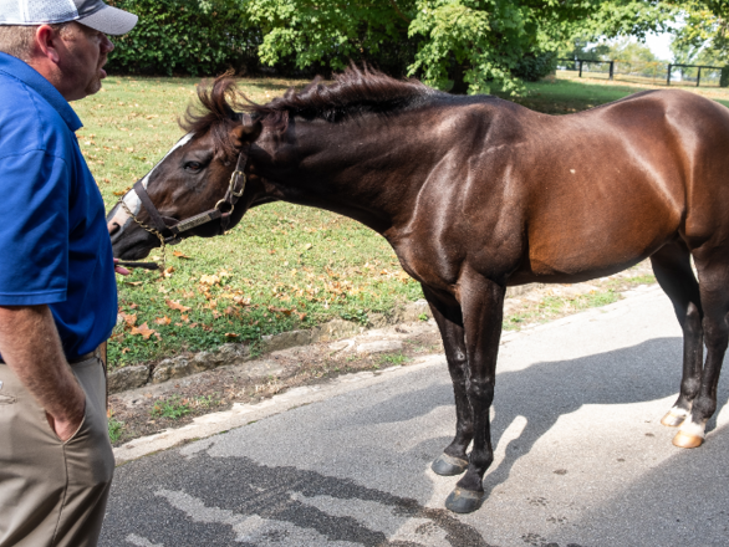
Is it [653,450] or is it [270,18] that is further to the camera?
[270,18]

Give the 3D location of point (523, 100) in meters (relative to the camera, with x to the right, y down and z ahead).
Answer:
(4.30, -4.71, 18.56)

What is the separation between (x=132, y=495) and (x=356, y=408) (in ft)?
5.02

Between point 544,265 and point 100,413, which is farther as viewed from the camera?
point 544,265

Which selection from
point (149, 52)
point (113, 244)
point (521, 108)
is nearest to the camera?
point (113, 244)

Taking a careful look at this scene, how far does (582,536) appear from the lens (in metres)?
3.07

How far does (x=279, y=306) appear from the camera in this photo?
224 inches

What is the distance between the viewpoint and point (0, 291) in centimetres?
153

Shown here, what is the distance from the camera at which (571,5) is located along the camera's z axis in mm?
12142

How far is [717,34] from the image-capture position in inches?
718

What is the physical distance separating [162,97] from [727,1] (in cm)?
1188

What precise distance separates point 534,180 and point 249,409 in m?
2.28

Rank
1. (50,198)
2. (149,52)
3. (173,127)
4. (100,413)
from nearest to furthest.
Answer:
1. (50,198)
2. (100,413)
3. (173,127)
4. (149,52)

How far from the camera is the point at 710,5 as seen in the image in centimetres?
1417

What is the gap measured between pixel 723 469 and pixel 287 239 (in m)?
5.09

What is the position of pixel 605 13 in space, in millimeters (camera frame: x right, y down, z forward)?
(4149, -4492, 11818)

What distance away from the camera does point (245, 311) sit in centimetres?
550

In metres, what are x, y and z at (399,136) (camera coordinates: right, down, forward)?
(0.17, -0.66, 3.29)

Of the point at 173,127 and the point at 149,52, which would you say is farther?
the point at 149,52

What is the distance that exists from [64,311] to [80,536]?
0.61 m

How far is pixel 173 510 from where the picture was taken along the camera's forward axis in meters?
3.21

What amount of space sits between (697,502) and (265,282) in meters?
4.00

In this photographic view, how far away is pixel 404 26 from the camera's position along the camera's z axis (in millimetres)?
14609
